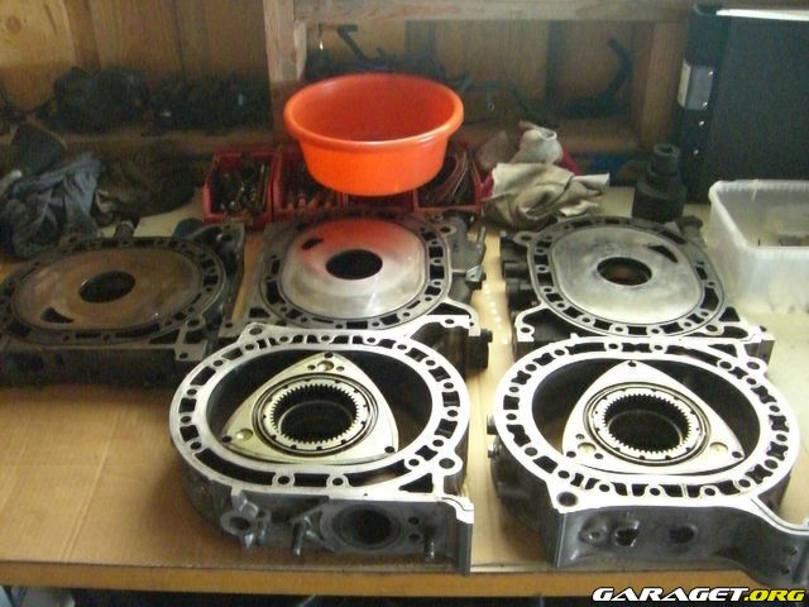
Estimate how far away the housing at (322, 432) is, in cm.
96.9
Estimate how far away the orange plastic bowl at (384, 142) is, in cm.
142.0
